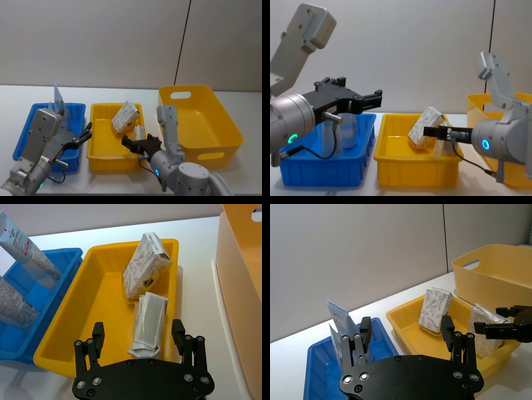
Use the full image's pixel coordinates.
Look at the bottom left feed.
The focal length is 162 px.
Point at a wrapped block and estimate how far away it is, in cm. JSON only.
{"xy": [150, 322], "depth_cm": 15.3}
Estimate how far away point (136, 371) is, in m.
0.10
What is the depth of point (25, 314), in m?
0.28
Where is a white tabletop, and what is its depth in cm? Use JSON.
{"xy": [196, 248], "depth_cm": 35.2}
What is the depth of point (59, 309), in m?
0.24
